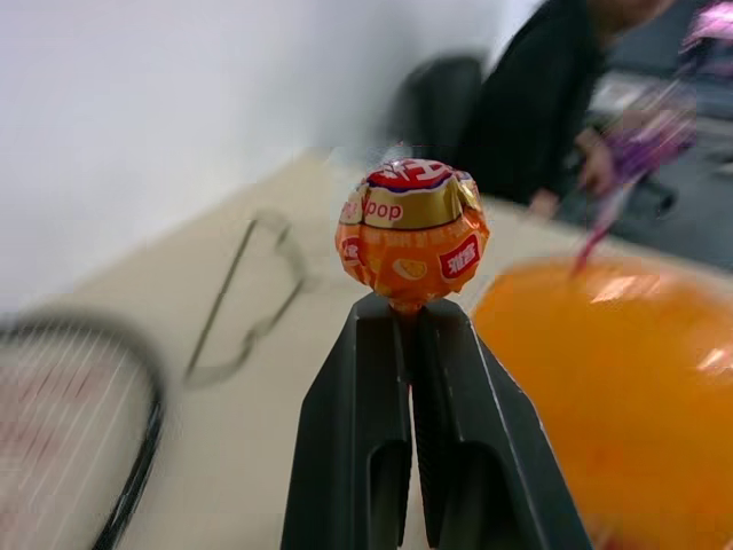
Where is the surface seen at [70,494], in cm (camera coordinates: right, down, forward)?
(-20.4, 15.1, 30.7)

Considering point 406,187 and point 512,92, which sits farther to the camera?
point 512,92

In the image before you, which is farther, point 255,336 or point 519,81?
point 519,81

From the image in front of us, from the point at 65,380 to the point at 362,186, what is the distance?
0.405 m

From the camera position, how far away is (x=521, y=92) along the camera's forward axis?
36.03 inches

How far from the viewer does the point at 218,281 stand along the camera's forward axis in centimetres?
50.2

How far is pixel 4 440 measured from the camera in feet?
1.108

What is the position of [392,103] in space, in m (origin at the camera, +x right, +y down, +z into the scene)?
(0.054, -0.354, 0.916)

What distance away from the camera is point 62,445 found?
1.100ft

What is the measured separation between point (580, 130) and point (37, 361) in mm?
962

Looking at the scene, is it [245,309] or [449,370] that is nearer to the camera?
[449,370]

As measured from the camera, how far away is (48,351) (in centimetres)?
39.9

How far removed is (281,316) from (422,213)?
407 mm

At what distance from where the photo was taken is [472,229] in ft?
0.255

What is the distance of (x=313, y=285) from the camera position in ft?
1.669

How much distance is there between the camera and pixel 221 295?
48.7cm

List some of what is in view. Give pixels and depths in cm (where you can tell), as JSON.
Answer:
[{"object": "orange lollipop", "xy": [411, 236], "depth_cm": 7.5}, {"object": "bent wire hook", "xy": [246, 287]}]

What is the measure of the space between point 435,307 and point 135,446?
336mm
